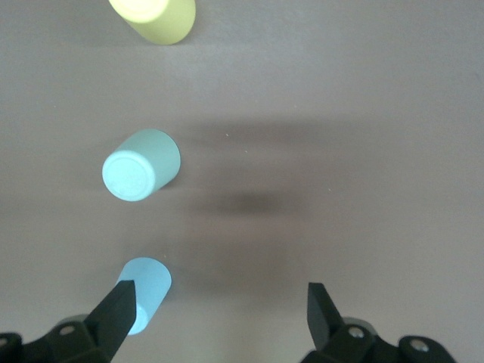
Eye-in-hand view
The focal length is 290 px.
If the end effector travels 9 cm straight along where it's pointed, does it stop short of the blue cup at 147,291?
yes
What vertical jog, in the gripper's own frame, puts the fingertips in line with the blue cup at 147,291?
10.5 cm down
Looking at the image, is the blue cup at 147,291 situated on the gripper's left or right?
left
